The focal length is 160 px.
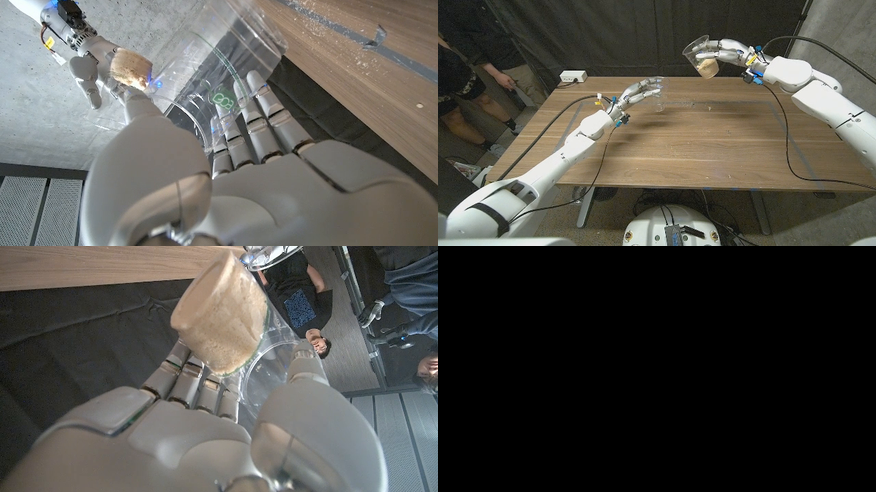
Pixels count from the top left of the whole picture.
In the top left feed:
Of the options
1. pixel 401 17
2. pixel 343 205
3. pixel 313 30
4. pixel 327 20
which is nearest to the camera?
pixel 343 205

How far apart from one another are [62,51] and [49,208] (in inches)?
36.62

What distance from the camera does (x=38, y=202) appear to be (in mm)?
1000

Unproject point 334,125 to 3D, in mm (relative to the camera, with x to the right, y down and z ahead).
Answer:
(325, 7, 447)

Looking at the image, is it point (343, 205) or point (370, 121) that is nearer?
point (343, 205)

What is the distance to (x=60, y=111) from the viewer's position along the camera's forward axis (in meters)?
0.936

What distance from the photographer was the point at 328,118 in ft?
1.516

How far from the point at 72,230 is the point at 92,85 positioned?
49.71 inches

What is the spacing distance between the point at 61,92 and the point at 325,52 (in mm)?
1197

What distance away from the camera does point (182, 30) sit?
2.909 ft

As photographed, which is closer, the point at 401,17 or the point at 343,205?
the point at 343,205

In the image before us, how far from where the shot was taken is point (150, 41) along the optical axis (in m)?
0.860

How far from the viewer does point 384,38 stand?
20.0cm

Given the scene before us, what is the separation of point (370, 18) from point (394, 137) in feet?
0.869

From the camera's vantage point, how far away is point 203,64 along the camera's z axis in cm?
11.4

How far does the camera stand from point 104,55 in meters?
0.333

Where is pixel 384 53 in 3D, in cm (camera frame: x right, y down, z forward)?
(22.0, -8.5, 21.4)
